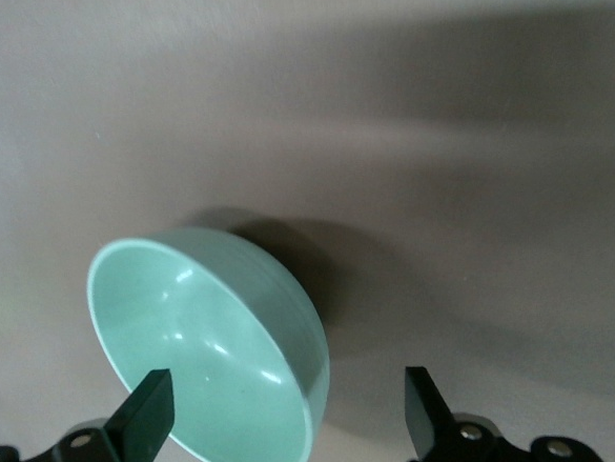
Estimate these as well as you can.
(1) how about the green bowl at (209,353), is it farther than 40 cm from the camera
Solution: no
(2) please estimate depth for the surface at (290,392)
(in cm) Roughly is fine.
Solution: 22 cm
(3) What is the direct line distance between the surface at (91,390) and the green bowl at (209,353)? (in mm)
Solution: 250 mm
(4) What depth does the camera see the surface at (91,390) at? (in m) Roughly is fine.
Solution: 0.42 m
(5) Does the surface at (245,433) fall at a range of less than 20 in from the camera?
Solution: yes
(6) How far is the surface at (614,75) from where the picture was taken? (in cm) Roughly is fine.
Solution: 11 cm
